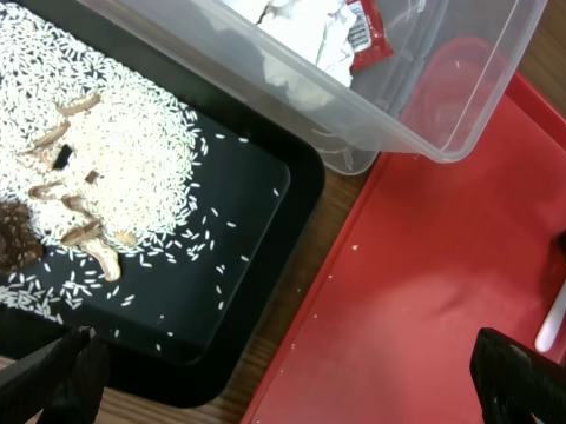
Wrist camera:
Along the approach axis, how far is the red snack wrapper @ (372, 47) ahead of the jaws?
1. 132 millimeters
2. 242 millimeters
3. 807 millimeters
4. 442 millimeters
2. 242 millimeters
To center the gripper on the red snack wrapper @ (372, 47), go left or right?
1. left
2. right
2. right
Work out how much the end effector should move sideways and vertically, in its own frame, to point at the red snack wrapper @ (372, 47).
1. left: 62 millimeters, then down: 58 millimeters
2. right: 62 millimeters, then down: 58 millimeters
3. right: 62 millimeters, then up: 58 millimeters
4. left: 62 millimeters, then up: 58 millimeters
3. right: 62 millimeters, then up: 58 millimeters
